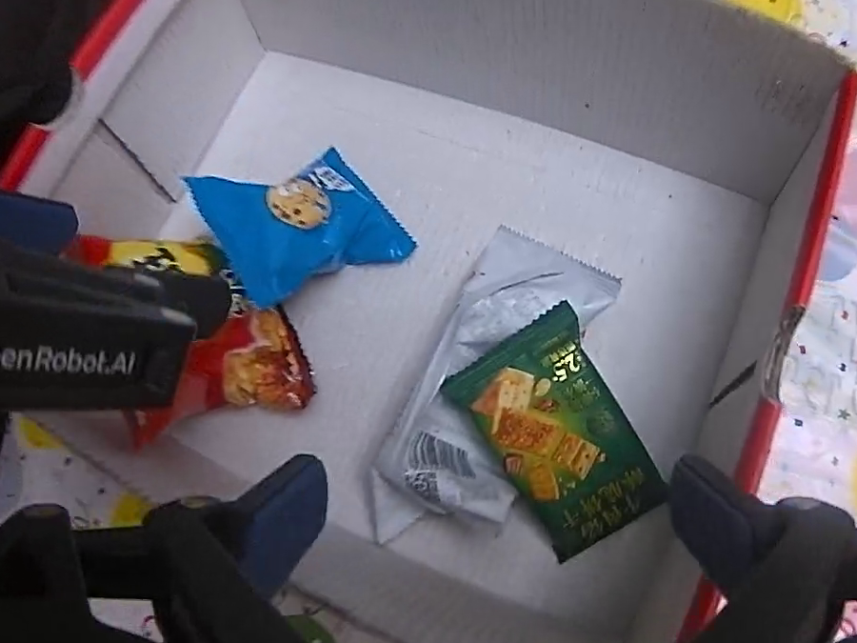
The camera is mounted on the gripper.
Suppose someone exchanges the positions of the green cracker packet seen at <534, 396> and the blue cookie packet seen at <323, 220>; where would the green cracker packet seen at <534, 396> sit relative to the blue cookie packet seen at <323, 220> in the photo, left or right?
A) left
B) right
A
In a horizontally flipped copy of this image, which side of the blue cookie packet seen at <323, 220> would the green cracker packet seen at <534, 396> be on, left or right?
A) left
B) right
A
